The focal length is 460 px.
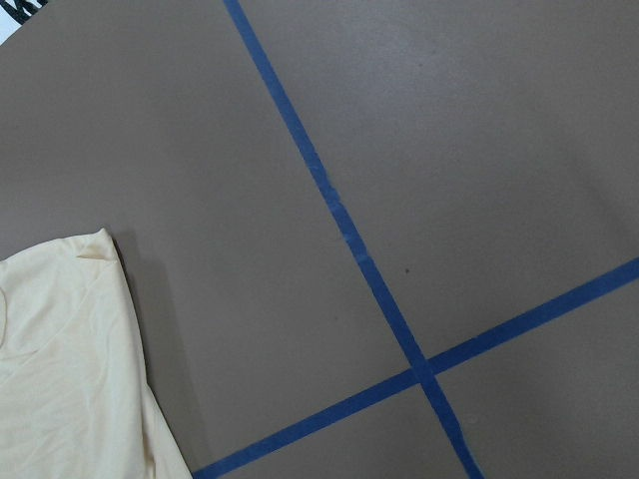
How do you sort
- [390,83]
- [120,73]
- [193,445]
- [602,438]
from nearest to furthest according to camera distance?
[602,438]
[390,83]
[193,445]
[120,73]

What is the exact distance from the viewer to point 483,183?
10.88 inches

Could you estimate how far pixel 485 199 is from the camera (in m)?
0.275

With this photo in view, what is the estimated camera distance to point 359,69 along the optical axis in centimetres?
30.5

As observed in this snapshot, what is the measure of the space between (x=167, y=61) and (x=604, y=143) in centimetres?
30.3

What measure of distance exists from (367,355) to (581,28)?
0.231 m

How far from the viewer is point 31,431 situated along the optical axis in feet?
1.190

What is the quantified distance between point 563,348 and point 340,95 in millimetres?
205

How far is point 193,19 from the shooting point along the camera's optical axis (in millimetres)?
348

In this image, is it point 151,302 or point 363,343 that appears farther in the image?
point 151,302

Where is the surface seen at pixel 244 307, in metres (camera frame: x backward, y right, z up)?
(-0.318, -0.053, -0.048)

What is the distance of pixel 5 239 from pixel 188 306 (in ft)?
0.616

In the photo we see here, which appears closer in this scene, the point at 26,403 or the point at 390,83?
the point at 390,83

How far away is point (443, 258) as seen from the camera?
280 mm

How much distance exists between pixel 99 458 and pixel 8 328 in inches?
5.32

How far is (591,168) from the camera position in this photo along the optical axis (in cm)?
25.9

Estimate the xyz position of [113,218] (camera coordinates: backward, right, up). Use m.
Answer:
(-0.358, -0.161, 0.015)

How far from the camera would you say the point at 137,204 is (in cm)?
35.2

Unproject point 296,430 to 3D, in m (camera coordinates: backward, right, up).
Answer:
(-0.300, -0.016, -0.125)

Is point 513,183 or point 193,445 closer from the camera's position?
point 513,183

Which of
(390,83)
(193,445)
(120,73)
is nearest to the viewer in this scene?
(390,83)

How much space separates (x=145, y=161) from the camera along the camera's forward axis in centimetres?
35.2

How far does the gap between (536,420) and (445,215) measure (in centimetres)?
12.7
